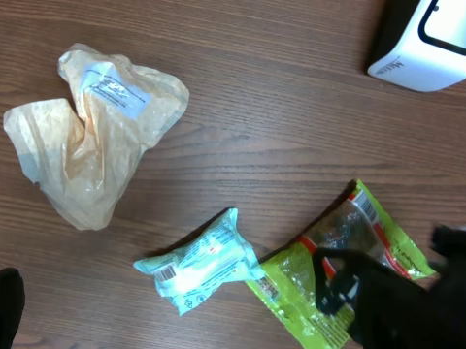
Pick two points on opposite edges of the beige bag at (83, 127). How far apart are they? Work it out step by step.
Actual size ≈ 15.8 cm
Opposite edges: (42, 189), (129, 61)
Size in pixels = sqrt((129 - 42)^2 + (189 - 61)^2) = 155 px
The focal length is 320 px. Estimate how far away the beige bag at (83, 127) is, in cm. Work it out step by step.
Depth = focal length * actual size / size in pixels = 320 * 15.8 / 155 = 32.6 cm
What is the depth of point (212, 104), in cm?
37.0
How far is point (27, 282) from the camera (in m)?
0.371
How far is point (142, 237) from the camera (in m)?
0.375
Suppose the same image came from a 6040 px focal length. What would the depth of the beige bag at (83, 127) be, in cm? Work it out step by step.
Depth = focal length * actual size / size in pixels = 6040 * 15.8 / 155 = 615.7 cm
